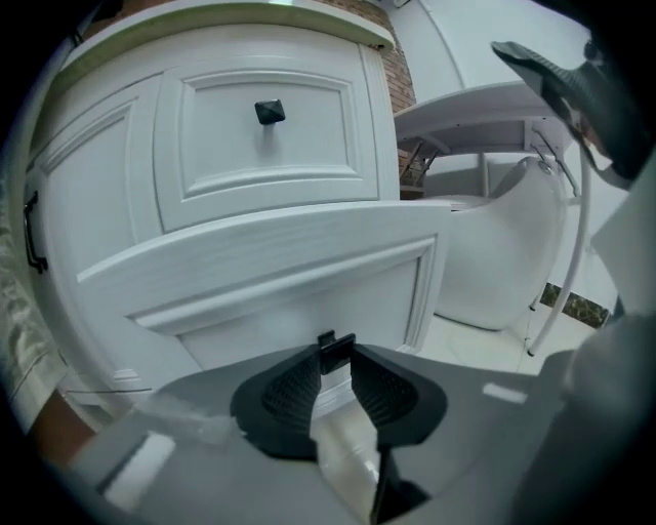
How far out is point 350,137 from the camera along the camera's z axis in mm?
179

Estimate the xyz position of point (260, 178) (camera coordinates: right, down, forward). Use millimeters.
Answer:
(-75, -92, 148)

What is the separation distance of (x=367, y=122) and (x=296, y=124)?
0.11 m

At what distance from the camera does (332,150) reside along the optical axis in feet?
0.58

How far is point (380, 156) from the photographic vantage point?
0.671 ft

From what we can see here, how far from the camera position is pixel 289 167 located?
161mm

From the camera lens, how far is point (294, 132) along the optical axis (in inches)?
5.99

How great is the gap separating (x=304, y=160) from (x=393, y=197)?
15.0 cm

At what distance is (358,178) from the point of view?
0.20 metres

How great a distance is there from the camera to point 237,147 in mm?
132

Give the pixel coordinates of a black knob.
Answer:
(270,112)

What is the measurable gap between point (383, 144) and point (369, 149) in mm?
33

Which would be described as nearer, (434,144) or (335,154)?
(335,154)

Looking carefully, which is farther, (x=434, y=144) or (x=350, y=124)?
(x=434, y=144)

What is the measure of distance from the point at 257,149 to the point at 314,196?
0.09m

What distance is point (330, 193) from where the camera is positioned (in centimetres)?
18.7

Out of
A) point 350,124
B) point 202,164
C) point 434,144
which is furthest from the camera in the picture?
point 434,144

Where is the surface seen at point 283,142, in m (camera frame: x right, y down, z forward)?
(-0.055, -0.143, 0.151)
